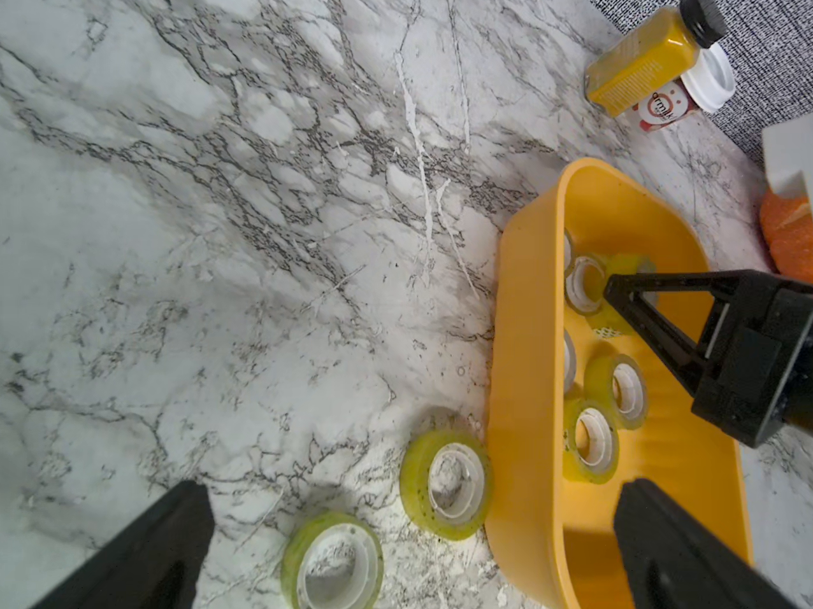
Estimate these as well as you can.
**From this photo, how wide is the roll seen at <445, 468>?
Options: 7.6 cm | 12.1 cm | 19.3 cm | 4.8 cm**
4.8 cm

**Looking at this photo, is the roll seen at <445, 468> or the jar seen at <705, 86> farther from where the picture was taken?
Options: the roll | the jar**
the jar

